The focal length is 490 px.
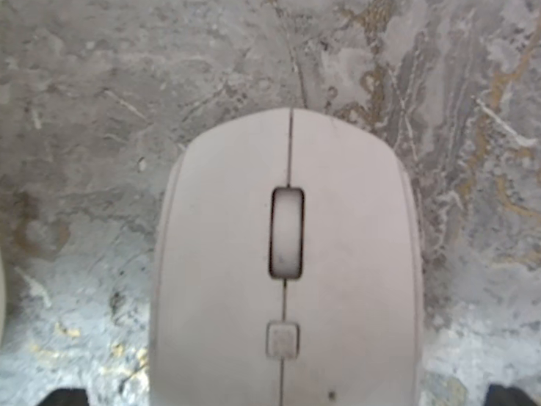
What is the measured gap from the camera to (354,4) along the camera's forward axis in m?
0.11

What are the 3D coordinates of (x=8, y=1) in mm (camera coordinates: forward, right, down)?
(119, -64, -47)

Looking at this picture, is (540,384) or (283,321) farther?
(540,384)

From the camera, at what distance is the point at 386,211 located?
4.11 inches

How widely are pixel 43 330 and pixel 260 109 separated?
80 mm

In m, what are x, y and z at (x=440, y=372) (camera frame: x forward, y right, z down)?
(0.133, 0.045, 0.040)

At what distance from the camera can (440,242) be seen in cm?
12.5

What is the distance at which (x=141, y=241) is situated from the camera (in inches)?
5.18

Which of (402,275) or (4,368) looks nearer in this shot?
(402,275)

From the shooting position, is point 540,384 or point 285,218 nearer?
point 285,218

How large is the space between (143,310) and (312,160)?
63 mm

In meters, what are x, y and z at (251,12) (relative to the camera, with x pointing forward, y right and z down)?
(0.115, -0.005, -0.043)

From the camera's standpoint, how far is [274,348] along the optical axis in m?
0.10

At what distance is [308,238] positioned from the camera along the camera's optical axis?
10.4 centimetres

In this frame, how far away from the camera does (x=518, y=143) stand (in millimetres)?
117

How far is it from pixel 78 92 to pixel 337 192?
0.227 feet

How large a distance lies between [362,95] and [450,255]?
0.04 meters

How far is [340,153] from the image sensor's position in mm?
104

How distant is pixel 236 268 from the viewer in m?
0.10

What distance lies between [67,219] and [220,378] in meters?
0.06

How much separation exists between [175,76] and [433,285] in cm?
8.2
